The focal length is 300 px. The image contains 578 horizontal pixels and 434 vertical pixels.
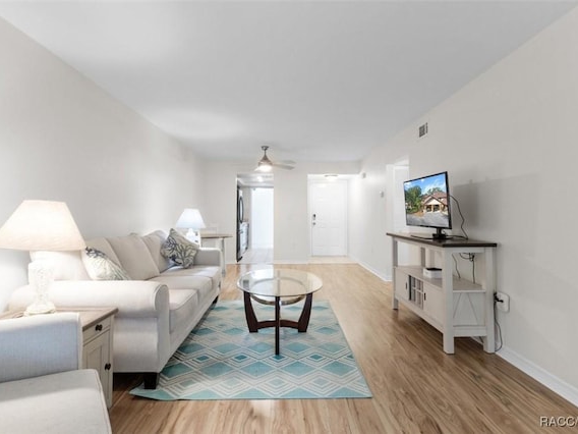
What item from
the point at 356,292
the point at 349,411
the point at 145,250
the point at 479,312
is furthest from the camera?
the point at 356,292

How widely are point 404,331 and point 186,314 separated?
203 cm

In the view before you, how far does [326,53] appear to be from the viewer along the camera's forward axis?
7.42 ft

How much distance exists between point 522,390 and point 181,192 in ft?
16.2

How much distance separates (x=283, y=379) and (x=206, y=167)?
5.42m

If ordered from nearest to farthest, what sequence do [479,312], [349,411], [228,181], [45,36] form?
1. [349,411]
2. [45,36]
3. [479,312]
4. [228,181]

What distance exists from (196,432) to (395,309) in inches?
104

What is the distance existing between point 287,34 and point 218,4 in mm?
488

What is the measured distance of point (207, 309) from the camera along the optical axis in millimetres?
3177

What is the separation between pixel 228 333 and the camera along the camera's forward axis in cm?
286

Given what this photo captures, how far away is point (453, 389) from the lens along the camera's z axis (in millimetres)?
1934

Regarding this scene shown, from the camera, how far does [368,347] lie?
256 centimetres

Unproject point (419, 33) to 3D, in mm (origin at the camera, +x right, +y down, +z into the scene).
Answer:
(878, -1233, 2007)

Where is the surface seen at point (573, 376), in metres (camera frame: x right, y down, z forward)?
(1.73, 0.97, 1.81)

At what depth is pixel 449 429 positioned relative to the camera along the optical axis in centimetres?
158

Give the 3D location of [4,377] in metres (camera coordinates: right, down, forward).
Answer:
(-1.14, 0.64, 1.20)

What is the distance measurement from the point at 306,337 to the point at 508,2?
9.23ft

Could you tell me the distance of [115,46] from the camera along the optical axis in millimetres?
2162

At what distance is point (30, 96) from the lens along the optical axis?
211 centimetres

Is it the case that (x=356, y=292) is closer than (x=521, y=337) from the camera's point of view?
No

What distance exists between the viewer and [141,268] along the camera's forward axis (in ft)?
9.38

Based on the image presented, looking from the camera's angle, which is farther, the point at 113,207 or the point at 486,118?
the point at 113,207

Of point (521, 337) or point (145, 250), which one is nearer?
point (521, 337)
